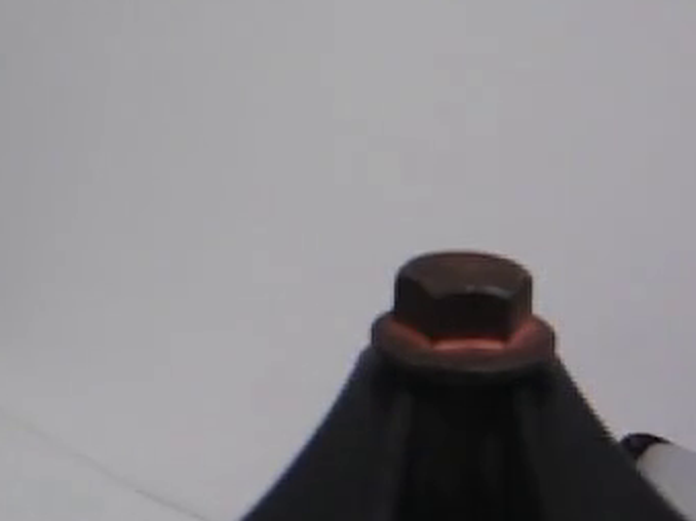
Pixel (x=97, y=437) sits 73.8 centimetres from the camera.
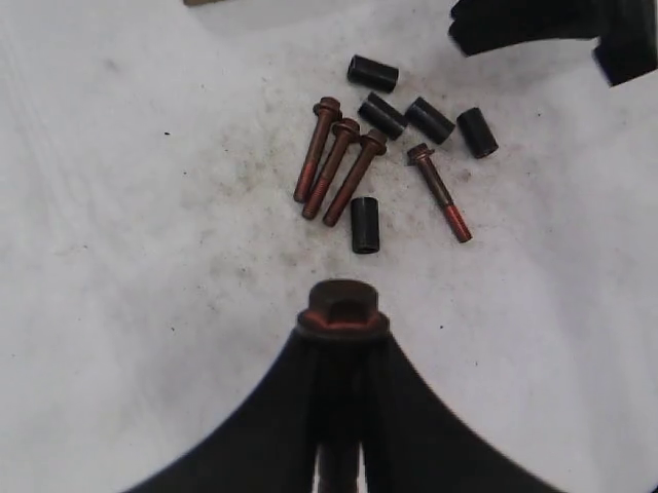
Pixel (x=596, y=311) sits 36.6 centimetres from the camera.
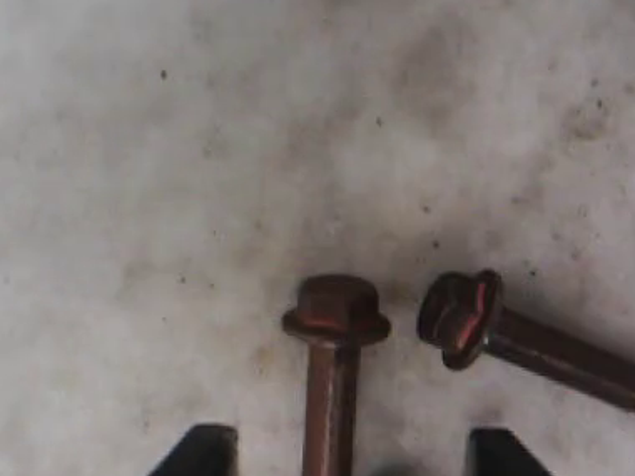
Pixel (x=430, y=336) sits 15.1 centimetres from the camera.
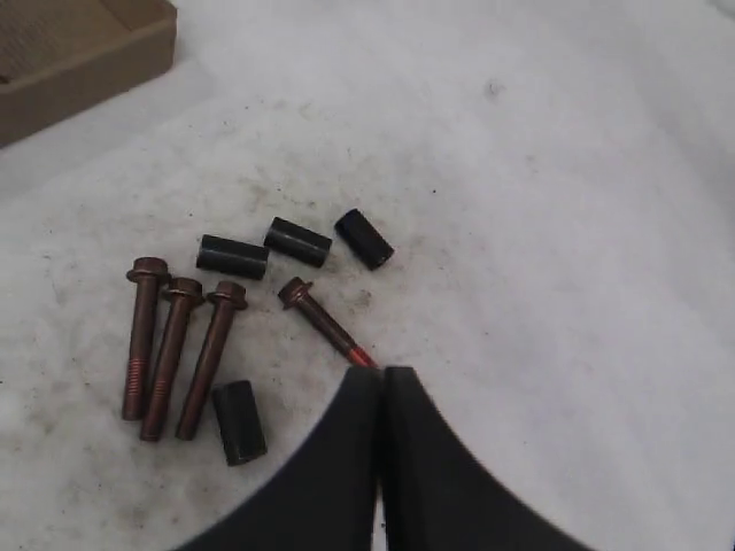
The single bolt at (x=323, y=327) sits 29.0 centimetres from the camera.
